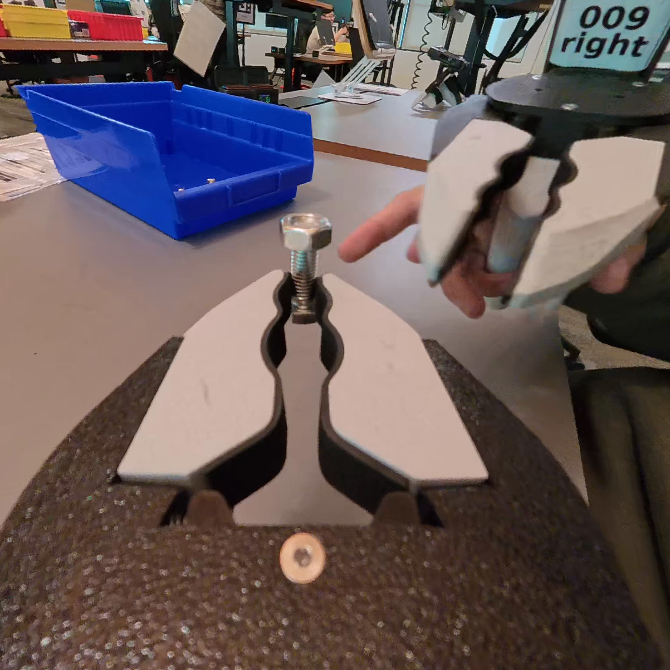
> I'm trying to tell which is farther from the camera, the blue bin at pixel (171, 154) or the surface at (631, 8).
the blue bin at pixel (171, 154)
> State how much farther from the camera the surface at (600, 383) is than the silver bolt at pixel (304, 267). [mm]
147 millimeters
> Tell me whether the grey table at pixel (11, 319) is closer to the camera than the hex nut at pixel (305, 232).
no
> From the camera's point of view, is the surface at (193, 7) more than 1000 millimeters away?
yes
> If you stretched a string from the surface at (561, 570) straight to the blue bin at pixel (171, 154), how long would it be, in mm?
679 millimeters
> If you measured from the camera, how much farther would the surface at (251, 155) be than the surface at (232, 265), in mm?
153 millimeters
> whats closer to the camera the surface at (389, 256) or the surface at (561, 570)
the surface at (561, 570)
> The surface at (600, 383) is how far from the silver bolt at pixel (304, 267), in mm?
246 millimeters
